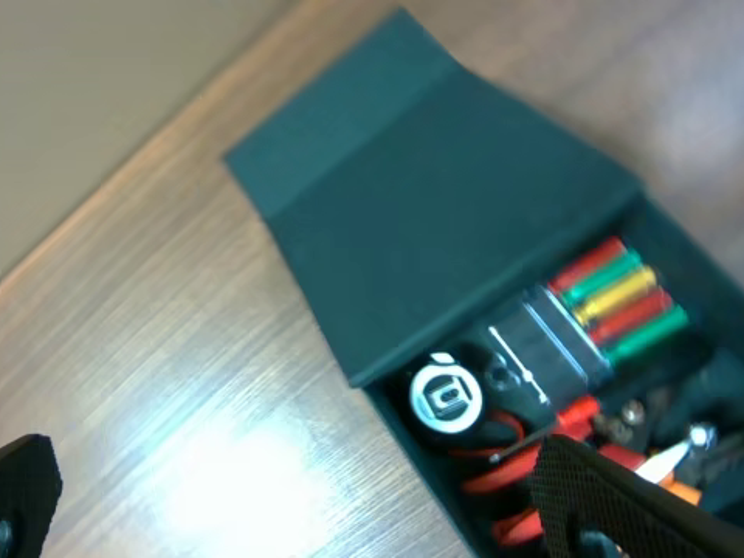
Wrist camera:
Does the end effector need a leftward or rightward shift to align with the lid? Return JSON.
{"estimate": "right"}
